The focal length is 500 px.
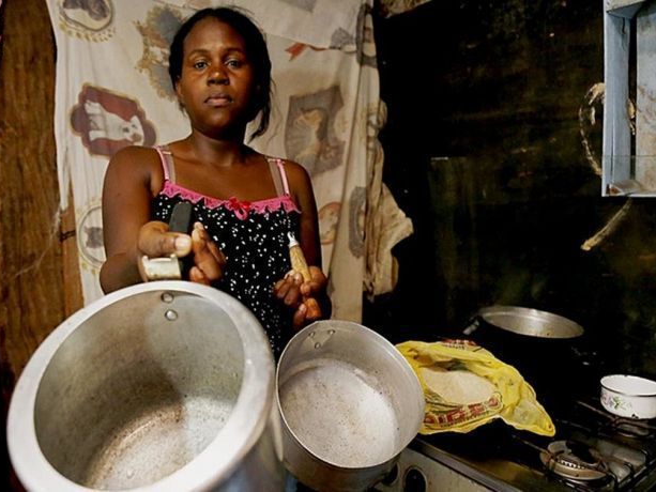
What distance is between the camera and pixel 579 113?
157 cm

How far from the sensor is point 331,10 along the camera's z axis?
1863 millimetres

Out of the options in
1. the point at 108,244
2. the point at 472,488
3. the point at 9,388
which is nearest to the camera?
the point at 108,244

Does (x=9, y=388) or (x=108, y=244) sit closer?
(x=108, y=244)

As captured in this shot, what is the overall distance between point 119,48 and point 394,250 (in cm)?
128

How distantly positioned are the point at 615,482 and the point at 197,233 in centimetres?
98

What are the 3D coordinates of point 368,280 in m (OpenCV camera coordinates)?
(0.17, 0.15, 2.08)

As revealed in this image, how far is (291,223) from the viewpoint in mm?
992

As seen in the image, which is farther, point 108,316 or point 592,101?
point 592,101

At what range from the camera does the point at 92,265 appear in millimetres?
1392

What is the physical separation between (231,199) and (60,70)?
75 centimetres

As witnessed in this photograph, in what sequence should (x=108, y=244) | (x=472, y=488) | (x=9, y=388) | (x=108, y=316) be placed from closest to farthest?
(x=108, y=316) → (x=108, y=244) → (x=472, y=488) → (x=9, y=388)

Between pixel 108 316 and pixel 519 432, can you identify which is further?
pixel 519 432

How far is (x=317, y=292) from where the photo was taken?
806 millimetres

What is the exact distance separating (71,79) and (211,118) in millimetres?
633

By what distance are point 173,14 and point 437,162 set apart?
3.62 feet

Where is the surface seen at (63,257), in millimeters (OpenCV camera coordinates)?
(-761, 32, 1401)

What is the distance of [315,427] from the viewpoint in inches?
30.9

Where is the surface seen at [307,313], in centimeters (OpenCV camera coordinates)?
(-3, 11, 78)

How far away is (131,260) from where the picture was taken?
713mm

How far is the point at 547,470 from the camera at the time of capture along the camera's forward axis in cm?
108

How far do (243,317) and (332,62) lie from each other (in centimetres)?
155

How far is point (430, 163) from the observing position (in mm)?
2028
